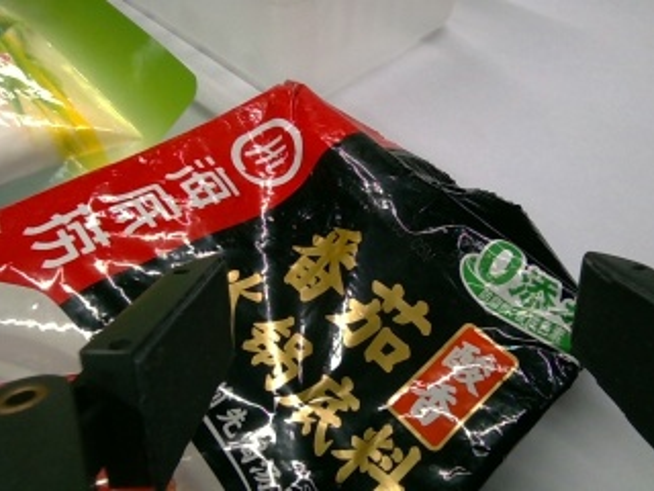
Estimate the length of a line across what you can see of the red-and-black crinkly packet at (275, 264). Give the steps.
Real size ≈ 13.5 cm
Opposite edges: (144, 152), (502, 458)
Apparent size = sqrt((502 - 144)^2 + (458 - 152)^2) = 471 px
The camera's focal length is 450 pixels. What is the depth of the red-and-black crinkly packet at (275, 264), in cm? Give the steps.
Distance from the camera = focal length * real size / apparent size = 450 * 13.5 / 471 = 12.9 cm
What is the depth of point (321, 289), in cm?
12.4
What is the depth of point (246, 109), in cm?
16.2
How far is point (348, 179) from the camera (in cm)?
13.9
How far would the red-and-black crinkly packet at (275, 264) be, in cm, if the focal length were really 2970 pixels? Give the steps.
Distance from the camera = focal length * real size / apparent size = 2970 * 13.5 / 471 = 85.1 cm
